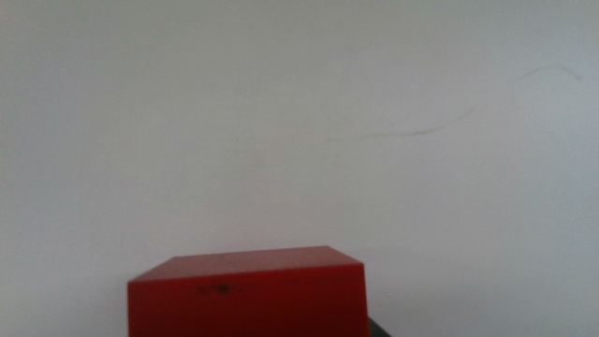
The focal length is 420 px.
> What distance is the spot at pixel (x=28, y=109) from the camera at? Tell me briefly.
15.7 centimetres.
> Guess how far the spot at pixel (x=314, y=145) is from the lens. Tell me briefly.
Maybe 15.4 centimetres.
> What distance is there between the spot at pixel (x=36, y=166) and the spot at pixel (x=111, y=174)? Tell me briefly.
Approximately 2.8 centimetres.
